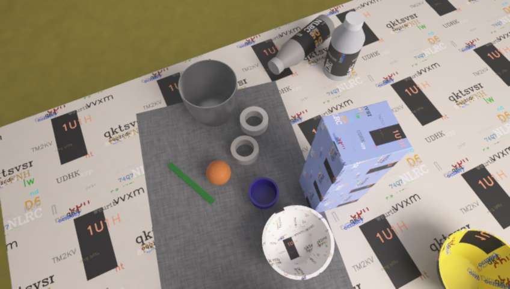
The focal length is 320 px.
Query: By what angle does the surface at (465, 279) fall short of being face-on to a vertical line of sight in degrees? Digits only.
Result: 0
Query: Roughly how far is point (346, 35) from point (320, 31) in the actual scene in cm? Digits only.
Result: 10
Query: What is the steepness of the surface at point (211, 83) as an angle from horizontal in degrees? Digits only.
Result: 77
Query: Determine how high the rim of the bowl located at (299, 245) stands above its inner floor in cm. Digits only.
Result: 4
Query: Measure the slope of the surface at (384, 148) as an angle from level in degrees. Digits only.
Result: 0
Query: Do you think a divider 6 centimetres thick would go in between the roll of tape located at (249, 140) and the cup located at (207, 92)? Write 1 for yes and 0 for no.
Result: 0
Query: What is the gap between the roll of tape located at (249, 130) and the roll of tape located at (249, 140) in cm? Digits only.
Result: 1
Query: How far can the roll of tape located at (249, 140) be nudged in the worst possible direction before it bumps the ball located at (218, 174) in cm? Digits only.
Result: 2
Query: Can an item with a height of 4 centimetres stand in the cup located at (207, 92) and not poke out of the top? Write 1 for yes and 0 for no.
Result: 1
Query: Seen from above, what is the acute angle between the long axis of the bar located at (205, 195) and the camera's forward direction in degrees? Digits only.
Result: 49
